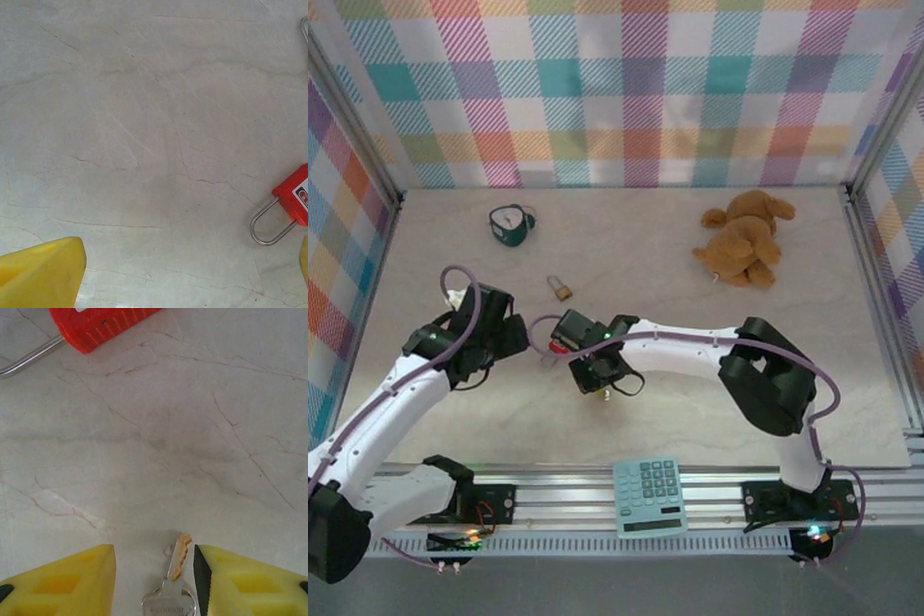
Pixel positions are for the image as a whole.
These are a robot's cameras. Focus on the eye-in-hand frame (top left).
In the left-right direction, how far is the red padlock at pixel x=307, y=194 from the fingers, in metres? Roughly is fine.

Close to 0.10 metres right.

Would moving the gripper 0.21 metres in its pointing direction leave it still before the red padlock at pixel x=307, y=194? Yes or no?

no

